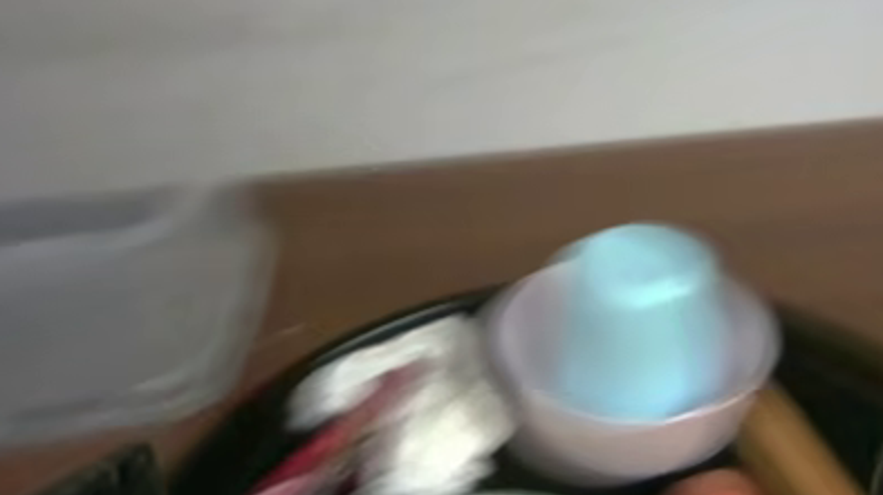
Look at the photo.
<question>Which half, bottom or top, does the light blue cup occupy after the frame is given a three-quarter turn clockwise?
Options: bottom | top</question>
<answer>top</answer>
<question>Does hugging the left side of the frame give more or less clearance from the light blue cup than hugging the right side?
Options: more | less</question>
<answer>more</answer>
